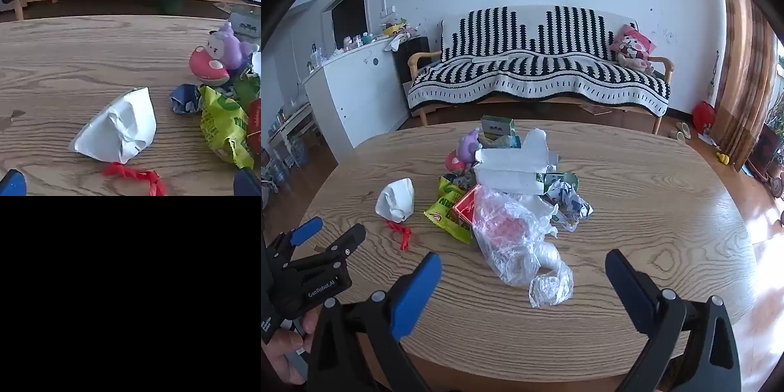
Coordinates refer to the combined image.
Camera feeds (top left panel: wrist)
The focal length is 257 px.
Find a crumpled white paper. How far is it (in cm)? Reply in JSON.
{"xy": [118, 128], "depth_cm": 22.5}
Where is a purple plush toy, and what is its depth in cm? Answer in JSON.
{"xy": [226, 48], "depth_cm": 26.0}
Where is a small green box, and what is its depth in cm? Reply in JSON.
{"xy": [247, 21], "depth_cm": 28.9}
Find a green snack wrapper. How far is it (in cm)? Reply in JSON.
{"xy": [226, 128], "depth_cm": 21.2}
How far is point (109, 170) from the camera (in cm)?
24.2
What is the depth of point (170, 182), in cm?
23.7
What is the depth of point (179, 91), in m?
0.299
